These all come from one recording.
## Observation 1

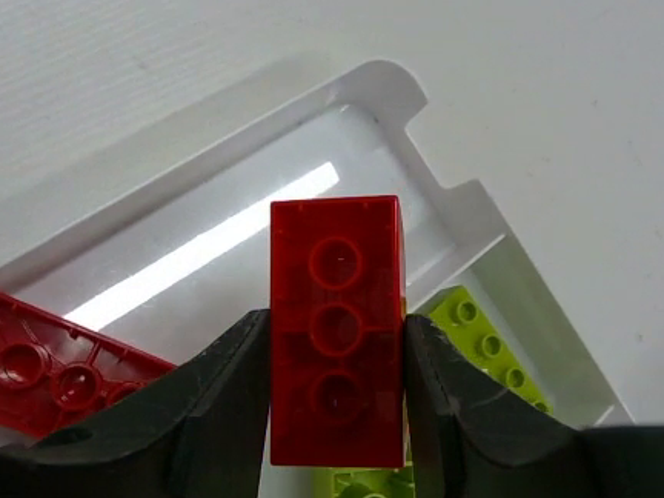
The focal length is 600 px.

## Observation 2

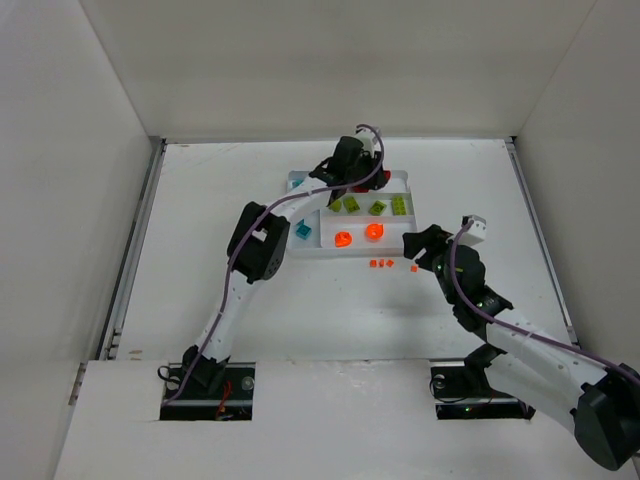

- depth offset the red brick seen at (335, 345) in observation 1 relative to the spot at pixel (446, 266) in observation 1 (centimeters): -10
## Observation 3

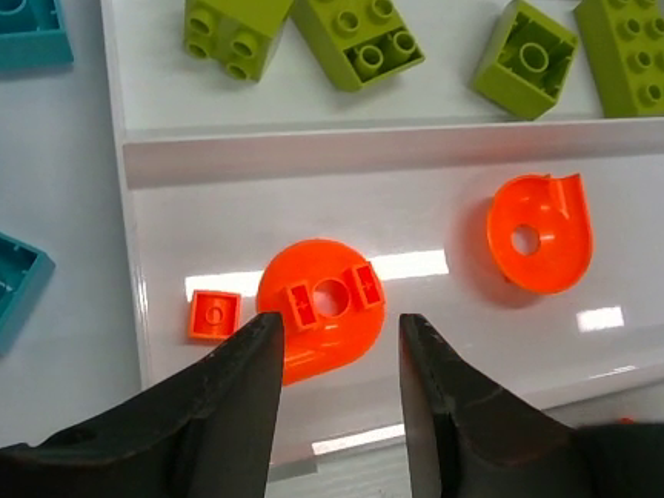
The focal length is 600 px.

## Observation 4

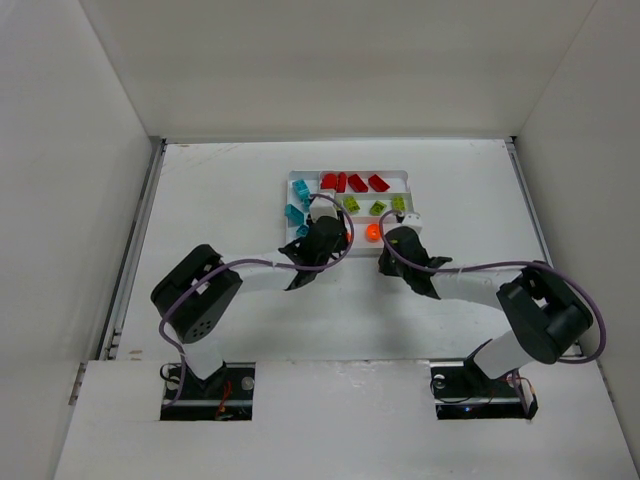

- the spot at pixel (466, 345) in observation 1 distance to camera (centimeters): 22
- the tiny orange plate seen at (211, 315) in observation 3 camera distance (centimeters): 20
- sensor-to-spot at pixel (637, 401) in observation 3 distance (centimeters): 25
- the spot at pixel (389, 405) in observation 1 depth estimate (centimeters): 13
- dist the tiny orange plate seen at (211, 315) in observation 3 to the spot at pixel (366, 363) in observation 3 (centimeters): 6
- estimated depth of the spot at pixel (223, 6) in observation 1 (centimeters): 23
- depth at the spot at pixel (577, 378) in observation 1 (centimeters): 23
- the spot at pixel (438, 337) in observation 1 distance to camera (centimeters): 12
